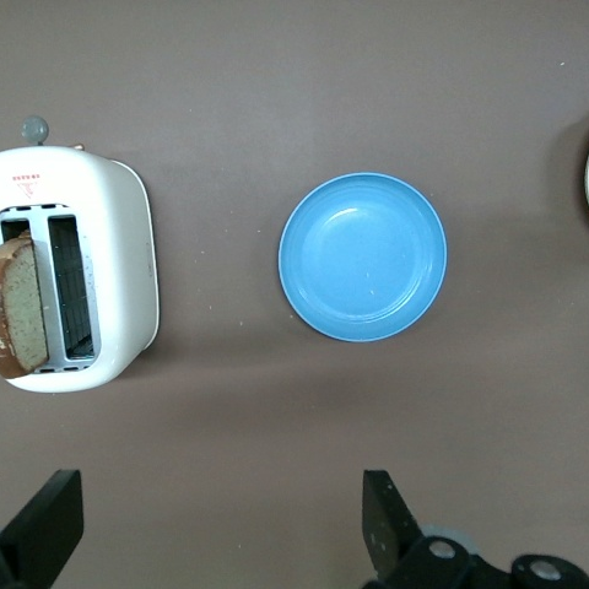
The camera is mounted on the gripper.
**Question:** Relative to the toaster, does the gripper go toward or away from it when sliding slightly right in the camera's view?
**Answer:** away from

**Question:** Imagine arms parked at each side of the frame. Which arm, right or left, would need to stretch more to reach the toaster?
**Answer:** right

